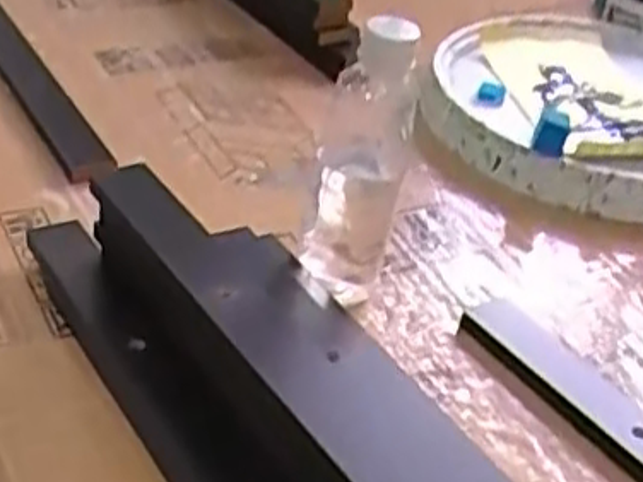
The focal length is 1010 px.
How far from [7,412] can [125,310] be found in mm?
92

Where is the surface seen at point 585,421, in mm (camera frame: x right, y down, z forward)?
(149, 102, 583)

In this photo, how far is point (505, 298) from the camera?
0.649 metres

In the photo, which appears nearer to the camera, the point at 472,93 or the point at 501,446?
the point at 501,446

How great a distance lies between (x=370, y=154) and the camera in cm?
59.9

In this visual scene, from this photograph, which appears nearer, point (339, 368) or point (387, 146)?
point (339, 368)

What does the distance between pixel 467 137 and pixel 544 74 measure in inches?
5.39

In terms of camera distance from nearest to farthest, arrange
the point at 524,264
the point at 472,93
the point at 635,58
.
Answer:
the point at 524,264
the point at 472,93
the point at 635,58

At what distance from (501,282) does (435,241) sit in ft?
0.177

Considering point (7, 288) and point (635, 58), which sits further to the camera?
point (635, 58)

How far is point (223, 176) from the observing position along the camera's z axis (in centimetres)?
70.1

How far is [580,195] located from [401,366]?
0.224 meters

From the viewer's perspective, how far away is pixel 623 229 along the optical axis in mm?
731

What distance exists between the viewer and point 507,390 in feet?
1.942

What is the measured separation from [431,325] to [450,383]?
4.5 centimetres

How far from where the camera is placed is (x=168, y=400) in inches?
20.69

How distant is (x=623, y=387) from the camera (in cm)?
59.9

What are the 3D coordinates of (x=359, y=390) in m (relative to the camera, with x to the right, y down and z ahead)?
(0.019, 0.076, 0.511)

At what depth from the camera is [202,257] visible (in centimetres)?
55.2

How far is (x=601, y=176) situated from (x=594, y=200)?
1.8 cm

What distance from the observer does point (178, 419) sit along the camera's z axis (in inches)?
20.06

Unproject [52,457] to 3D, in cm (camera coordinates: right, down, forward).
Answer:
(-13.1, 10.5, 47.7)

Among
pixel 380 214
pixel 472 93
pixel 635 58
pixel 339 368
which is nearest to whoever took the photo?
pixel 339 368
